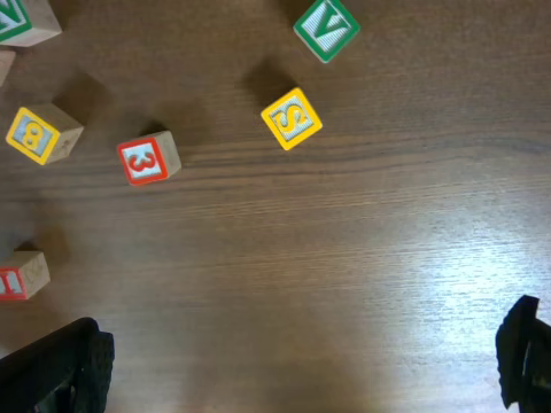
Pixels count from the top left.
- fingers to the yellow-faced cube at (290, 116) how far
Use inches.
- The yellow-faced cube at (290, 116) lies roughly 7 inches from the fingertips.
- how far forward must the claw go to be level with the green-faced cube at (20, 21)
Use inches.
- Looking down the gripper's axis, the fingertips are behind the green-faced cube at (20, 21) by 7 inches.
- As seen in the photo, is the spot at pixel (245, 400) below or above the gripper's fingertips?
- The spot at pixel (245, 400) appears below the gripper's fingertips in the photo.
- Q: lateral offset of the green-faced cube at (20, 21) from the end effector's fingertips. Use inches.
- The left/right displacement of the green-faced cube at (20, 21) relative to the tool tip is 7 inches left.
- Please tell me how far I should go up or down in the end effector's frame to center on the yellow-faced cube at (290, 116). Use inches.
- For the arm to point straight at the yellow-faced cube at (290, 116), its up/down shift in the gripper's own frame is 1 inch up.
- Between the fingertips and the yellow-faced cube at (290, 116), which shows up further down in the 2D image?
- In the 2D image, the fingertips appear further down.
